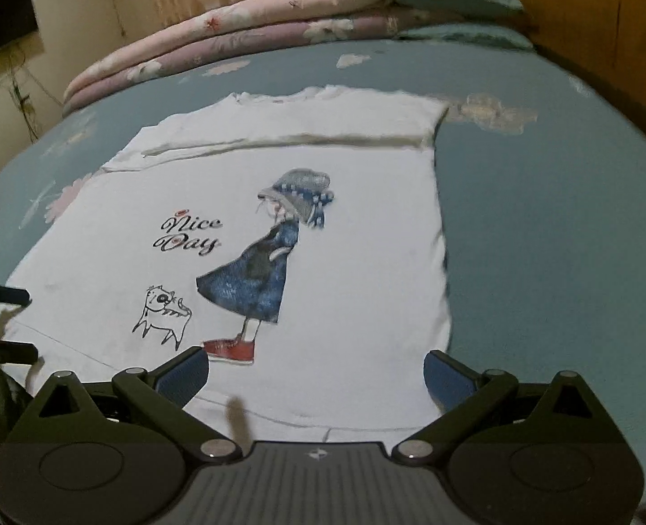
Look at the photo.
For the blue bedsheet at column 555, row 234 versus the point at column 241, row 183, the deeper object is the point at column 241, row 183.
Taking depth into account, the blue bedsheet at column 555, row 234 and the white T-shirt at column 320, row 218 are 179mm apart.
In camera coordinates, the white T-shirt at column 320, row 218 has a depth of 250mm.
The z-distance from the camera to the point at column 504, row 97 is 407mm.
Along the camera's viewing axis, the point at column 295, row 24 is 886mm out.
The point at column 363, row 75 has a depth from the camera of 526mm.
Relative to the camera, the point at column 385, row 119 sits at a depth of 352mm.
